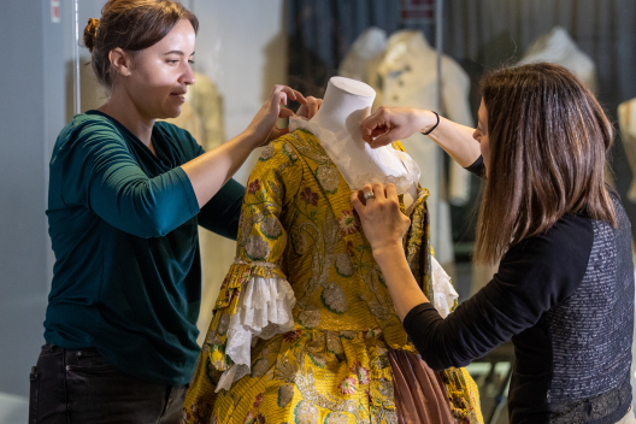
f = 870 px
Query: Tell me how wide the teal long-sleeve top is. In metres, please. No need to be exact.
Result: 0.4 m
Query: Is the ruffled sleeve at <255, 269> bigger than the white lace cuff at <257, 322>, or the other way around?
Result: The ruffled sleeve
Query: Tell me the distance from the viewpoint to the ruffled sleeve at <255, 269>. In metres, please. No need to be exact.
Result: 1.8 m
